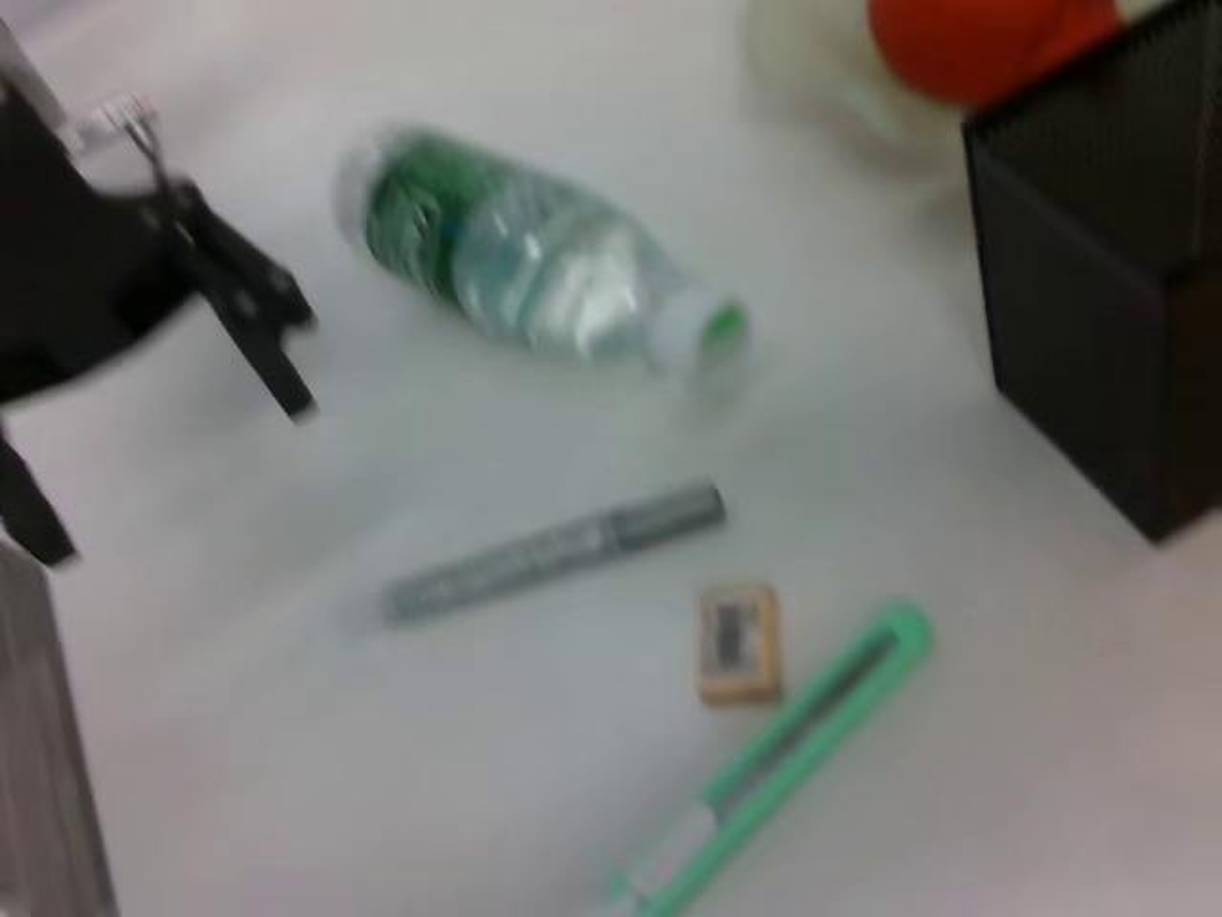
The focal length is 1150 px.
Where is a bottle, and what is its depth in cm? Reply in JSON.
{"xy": [516, 247], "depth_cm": 38.7}
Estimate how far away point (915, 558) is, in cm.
32.9
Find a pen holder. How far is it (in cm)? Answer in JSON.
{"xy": [1096, 167], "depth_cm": 25.3}
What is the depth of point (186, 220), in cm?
31.2
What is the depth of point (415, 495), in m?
0.407
